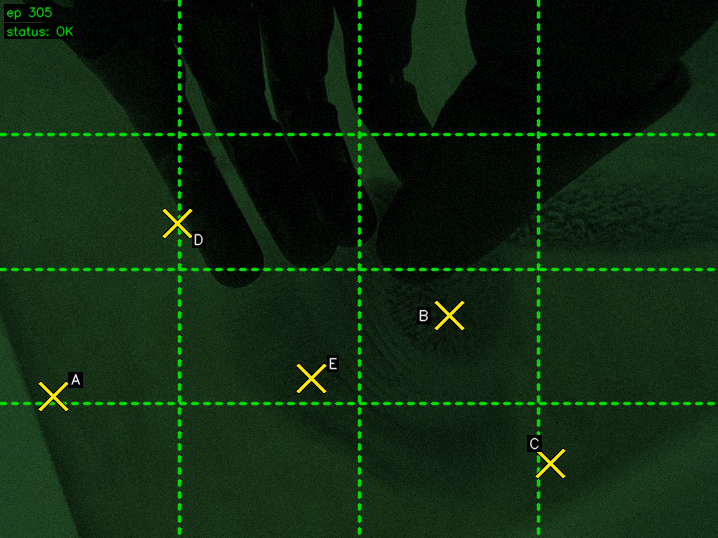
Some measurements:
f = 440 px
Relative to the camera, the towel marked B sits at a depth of 59 cm.
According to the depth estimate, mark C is 56 cm from the camera.
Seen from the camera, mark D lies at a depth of 59 cm.
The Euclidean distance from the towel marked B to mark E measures 20 cm.
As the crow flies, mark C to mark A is 63 cm.
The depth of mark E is 56 cm.
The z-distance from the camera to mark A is 55 cm.
